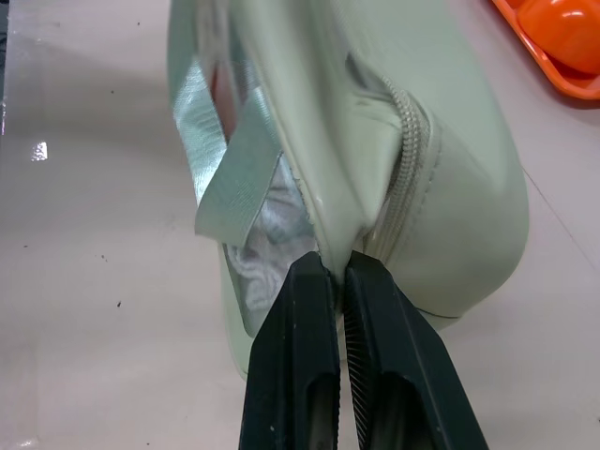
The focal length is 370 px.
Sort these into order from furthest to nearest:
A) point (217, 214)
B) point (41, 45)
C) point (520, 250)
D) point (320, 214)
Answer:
point (41, 45)
point (217, 214)
point (520, 250)
point (320, 214)

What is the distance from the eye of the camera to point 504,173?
102mm

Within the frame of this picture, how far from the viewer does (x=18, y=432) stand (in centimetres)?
17.8

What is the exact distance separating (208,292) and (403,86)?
16.7cm

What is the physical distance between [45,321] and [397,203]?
207 mm

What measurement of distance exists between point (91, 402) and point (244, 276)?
107mm

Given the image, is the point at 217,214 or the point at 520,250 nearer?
the point at 520,250

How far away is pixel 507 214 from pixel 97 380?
0.204 m

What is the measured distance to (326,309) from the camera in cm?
6.9

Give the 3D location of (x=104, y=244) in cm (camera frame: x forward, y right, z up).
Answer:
(23.0, -11.9, -1.2)

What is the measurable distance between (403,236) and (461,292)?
4.0cm

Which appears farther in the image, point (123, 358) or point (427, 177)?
point (123, 358)

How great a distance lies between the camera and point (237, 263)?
0.167 m

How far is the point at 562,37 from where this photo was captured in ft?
1.150

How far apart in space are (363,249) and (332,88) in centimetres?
4.4

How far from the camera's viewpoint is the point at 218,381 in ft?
0.647

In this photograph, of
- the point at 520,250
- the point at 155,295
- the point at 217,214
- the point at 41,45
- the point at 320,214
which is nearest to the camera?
the point at 320,214

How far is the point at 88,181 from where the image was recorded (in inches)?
9.87

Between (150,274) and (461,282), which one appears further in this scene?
(150,274)

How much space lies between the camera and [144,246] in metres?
0.232

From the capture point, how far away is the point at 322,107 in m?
0.094

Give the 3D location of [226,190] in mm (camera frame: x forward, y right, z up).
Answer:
(145, -27, 13)

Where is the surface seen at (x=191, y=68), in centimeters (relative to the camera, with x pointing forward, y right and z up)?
(18.9, -5.3, 8.0)
